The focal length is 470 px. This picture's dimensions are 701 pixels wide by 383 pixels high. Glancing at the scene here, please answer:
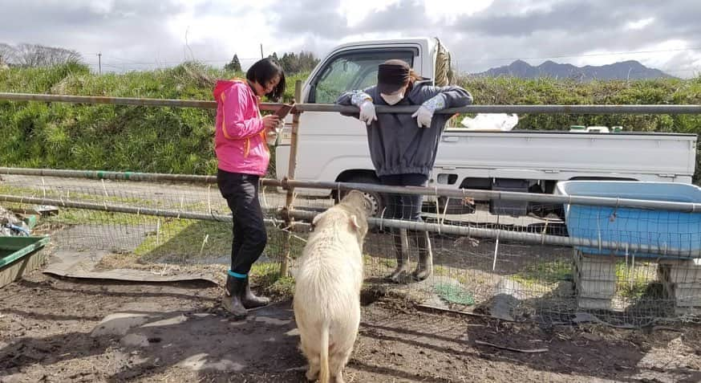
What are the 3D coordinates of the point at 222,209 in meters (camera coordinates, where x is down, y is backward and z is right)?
(0.27, -7.22, -1.96)

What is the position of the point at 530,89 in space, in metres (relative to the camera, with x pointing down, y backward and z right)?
(-2.47, -11.44, 4.37)

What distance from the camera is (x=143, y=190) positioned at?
9.45 metres

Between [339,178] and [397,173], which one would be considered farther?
[339,178]

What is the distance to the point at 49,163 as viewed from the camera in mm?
12008

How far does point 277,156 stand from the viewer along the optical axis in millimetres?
6395

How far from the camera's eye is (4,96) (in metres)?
5.12

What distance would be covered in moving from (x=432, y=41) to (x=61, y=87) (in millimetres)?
12133

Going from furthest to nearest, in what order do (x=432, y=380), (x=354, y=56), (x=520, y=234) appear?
(x=354, y=56) → (x=520, y=234) → (x=432, y=380)

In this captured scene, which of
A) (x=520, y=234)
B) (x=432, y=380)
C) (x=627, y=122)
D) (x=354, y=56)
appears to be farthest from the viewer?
(x=627, y=122)

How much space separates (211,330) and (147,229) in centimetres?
329

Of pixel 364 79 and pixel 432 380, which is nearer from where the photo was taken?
pixel 432 380

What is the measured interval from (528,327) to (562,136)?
3023 mm

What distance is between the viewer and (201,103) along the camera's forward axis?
4.50 m

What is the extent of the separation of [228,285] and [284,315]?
0.52 meters

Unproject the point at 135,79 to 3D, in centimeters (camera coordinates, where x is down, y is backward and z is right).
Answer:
(-334, -1403, -640)

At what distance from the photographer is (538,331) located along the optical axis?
362 centimetres

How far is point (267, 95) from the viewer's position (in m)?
3.74

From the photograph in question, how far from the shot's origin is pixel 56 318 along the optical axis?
12.9 feet

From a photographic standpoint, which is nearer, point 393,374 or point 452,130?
point 393,374

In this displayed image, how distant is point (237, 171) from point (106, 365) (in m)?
1.60

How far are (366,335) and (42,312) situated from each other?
2.81 metres

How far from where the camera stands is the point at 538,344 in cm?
345
